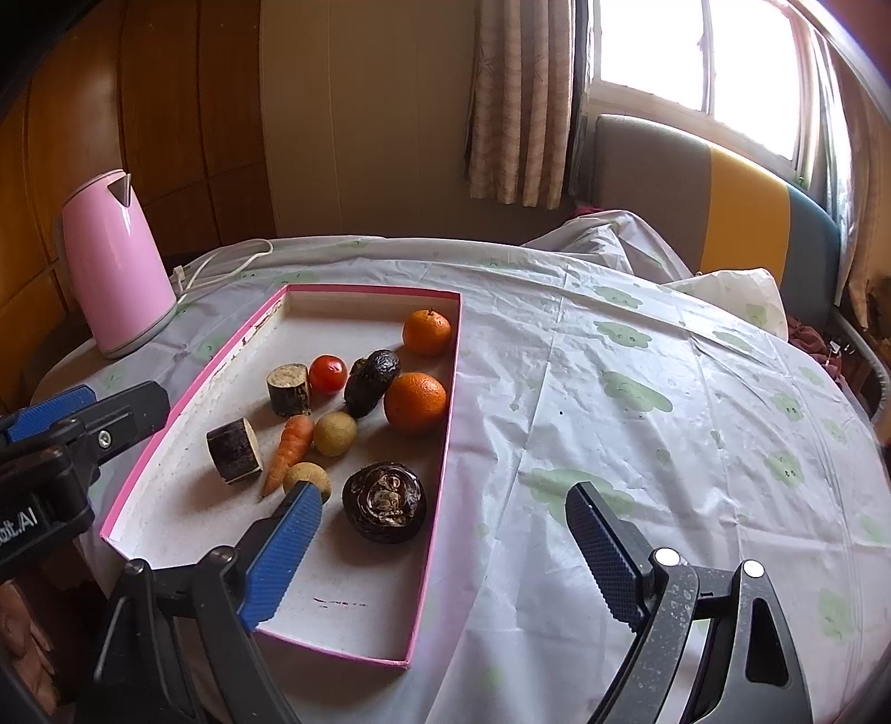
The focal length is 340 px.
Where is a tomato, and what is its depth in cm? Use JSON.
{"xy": [326, 370], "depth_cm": 23.4}
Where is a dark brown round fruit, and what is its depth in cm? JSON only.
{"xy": [385, 504], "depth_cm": 15.8}
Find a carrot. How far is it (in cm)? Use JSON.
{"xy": [295, 443], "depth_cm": 19.2}
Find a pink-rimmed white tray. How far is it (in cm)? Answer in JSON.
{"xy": [354, 599], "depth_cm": 13.9}
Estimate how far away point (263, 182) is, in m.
1.318
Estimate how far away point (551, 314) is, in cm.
35.1
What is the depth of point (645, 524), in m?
0.170
